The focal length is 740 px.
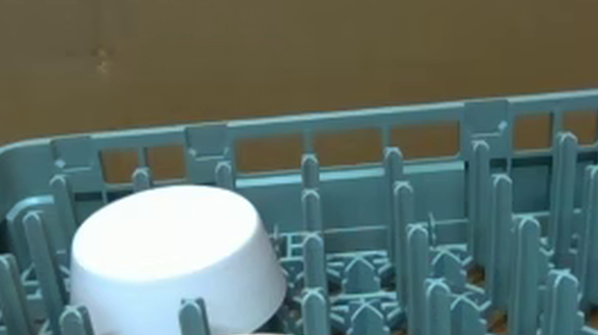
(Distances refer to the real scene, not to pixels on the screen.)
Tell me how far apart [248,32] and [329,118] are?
0.431 ft

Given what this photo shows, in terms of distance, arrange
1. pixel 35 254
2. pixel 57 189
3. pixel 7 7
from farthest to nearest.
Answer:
pixel 7 7, pixel 57 189, pixel 35 254

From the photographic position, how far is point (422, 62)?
0.59 m

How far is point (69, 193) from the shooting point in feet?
1.64

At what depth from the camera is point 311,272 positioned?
14.40 inches

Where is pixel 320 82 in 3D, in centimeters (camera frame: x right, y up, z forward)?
(1.7, 6.7, 59.7)

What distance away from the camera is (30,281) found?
0.48m

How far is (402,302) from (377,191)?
0.10 meters

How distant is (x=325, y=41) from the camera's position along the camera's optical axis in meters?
0.59

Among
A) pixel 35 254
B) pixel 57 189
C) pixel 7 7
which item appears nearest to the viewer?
pixel 35 254

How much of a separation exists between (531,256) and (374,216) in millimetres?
144

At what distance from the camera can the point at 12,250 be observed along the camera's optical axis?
0.48m

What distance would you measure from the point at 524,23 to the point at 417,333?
0.988 feet

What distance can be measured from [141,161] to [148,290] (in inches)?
7.22

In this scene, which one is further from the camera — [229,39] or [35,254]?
[229,39]

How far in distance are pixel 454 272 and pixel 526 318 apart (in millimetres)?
81

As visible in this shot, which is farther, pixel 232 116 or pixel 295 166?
pixel 232 116

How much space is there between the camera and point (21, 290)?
14.64 inches

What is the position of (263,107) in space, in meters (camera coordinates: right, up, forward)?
(-0.029, 0.048, 0.603)

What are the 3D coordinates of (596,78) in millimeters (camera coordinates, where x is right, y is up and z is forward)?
(237, 70, 600)

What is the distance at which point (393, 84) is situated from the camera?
599mm

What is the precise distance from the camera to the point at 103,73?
591 mm

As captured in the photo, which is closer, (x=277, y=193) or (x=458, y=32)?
(x=277, y=193)
